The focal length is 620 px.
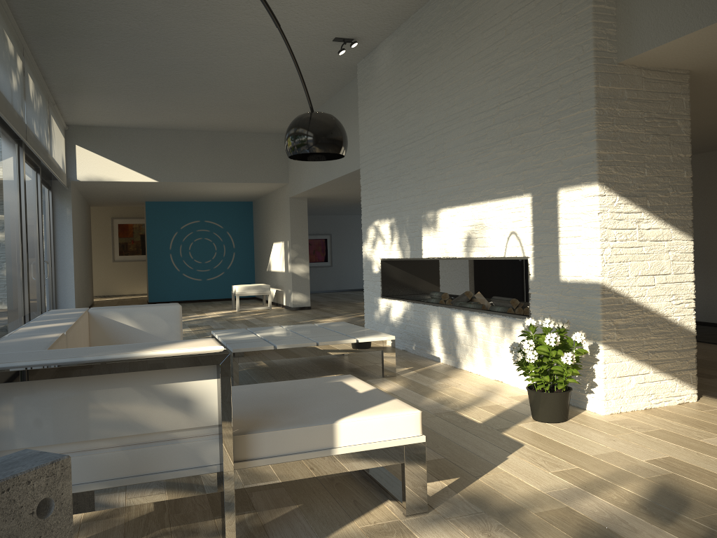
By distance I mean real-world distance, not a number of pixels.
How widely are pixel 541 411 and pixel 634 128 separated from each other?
167 centimetres

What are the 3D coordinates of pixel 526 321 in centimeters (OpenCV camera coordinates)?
(92, 33, 342)

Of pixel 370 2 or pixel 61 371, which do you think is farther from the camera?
pixel 370 2

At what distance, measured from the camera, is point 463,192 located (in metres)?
4.79

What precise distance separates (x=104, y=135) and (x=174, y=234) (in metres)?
3.92

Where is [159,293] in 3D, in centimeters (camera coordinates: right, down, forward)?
(-425, 70, 1326)

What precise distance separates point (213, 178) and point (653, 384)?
8.13 metres

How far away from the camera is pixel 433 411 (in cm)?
363

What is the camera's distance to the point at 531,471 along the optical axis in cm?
260

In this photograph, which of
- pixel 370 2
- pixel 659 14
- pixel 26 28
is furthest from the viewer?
pixel 26 28

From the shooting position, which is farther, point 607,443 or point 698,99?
point 698,99

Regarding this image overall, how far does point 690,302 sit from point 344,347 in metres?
2.28

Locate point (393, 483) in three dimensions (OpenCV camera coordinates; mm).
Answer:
(137, 862, 2413)

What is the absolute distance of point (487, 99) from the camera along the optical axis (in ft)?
14.5

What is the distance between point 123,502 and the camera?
186 cm

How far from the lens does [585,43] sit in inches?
137

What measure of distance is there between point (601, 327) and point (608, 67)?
1.44 m

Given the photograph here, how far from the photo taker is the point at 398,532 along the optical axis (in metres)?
2.07

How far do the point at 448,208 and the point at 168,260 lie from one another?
9.59 metres

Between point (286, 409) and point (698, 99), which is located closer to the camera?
point (286, 409)

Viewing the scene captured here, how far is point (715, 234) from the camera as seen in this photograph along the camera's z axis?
22.4ft

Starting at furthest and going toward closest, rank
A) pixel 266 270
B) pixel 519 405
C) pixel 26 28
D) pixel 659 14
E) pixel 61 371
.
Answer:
pixel 266 270 > pixel 26 28 > pixel 519 405 > pixel 659 14 > pixel 61 371

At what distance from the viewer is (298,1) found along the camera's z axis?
5.16 meters
